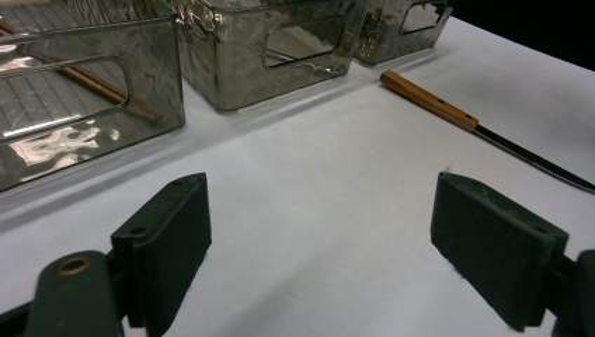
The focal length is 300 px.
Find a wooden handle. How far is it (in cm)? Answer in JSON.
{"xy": [446, 111], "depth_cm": 27.1}
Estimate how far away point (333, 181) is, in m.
0.20
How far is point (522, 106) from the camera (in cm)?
32.6
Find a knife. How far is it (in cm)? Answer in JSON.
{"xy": [416, 94], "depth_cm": 28.2}
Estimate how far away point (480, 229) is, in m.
0.08
